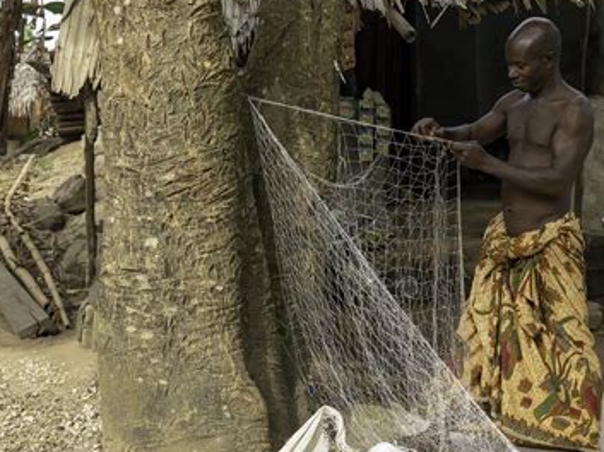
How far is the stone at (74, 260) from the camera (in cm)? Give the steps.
Opposite edges: (74, 241), (74, 288)
True size ≈ 31.5 cm
Size in the image = 288 − 241 = 47 px
Focal length ≈ 980 px
Distance from the camera = focal length × true size / size in the image = 980 × 31.5 / 47 = 656.8 cm
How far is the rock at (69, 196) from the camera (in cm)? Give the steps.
Opposite edges: (74, 174), (74, 214)
True size ≈ 30.6 cm
Size in the image = 214 − 174 = 40 px
Distance from the camera = focal length × true size / size in the image = 980 × 30.6 / 40 = 749.7 cm
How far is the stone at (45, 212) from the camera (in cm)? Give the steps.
Opposite edges: (29, 215), (66, 215)
True size ≈ 27.9 cm
Size in the image = 66 − 29 = 37 px
Distance from the camera = focal length × true size / size in the image = 980 × 27.9 / 37 = 739.0 cm
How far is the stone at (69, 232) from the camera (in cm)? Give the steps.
Opposite edges: (83, 212), (58, 248)
True size ≈ 32.1 cm
Size in the image = √((83 − 58)² + (248 − 212)²) = 44 px
Distance from the camera = focal length × true size / size in the image = 980 × 32.1 / 44 = 715.0 cm
